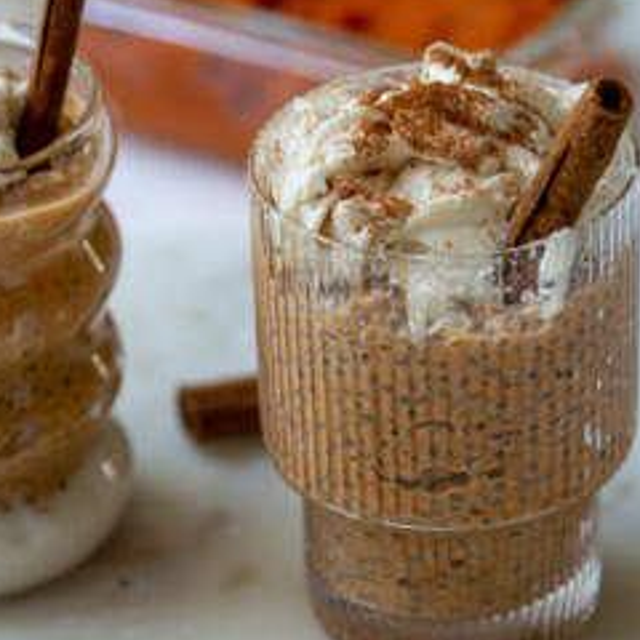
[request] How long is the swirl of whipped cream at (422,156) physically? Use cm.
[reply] Roughly 7.3cm.
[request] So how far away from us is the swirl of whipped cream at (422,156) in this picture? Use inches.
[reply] Roughly 26.7in.
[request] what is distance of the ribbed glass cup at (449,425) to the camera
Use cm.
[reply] Roughly 68.2cm.
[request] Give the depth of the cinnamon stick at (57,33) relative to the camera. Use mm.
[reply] Roughly 721mm.
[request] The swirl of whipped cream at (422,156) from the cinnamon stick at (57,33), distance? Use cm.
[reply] Roughly 9.1cm.
